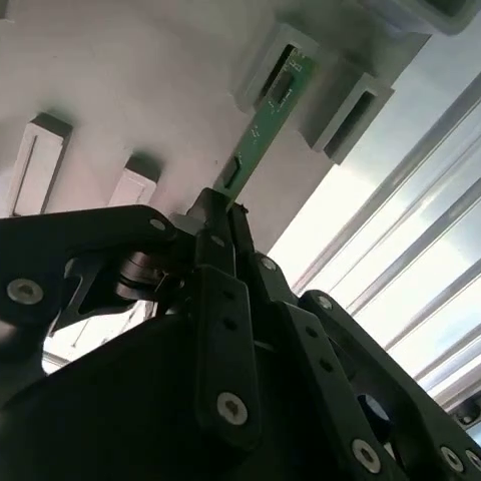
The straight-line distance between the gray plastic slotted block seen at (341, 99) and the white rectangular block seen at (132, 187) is 10.0 cm.
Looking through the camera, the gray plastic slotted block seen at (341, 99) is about 15.9 cm away.
